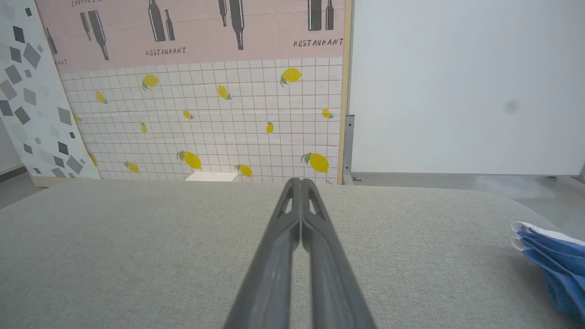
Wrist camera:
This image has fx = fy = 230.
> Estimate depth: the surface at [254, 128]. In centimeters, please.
94.9
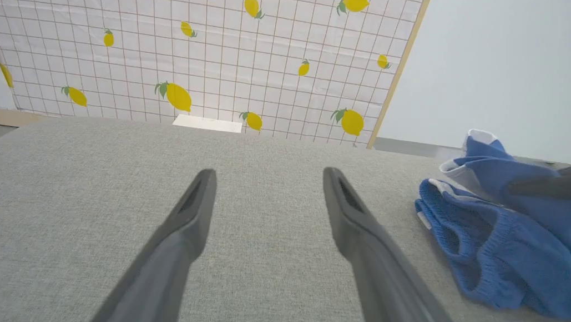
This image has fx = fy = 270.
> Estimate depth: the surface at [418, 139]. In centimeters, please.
120.3
